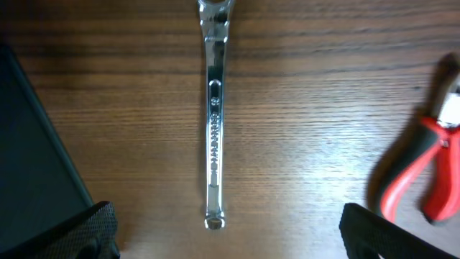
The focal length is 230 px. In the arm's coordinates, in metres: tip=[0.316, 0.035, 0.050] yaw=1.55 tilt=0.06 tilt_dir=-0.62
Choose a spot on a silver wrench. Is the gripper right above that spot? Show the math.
Silver wrench: pixel (214, 11)
Going straight down, the gripper lands at: (231, 140)
Gap right in the picture ≈ -0.009 m
Gap up in the picture ≈ 0.074 m
Picture right, in the arm's axes = (cos(yaw), sin(yaw)) = (cos(1.55), sin(1.55)) = (0.021, 1.000)
Picture up, in the arm's axes = (-sin(yaw), cos(yaw)) = (-1.000, 0.021)
Move = gap right × picture right + gap up × picture up = -0.009 × (0.021, 1.000) + 0.074 × (-1.000, 0.021) = (-0.074, -0.007) m
New position = tip + move = (0.316, 0.035) + (-0.074, -0.007) = (0.242, 0.028) m
Distance to move = √((-0.074)² + (-0.007)²) = 0.074 m
Lined up (within 0.02 m)? 0.074 ≥ 0.02, so no
